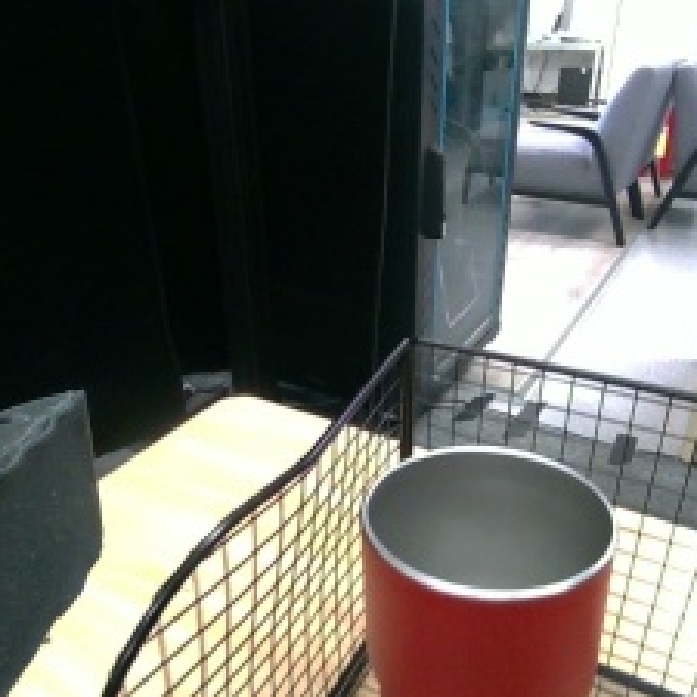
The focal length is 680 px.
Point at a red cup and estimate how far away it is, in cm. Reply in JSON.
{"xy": [484, 518], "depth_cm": 26.9}
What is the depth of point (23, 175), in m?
1.075
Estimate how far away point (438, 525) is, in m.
0.268
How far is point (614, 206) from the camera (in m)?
3.029
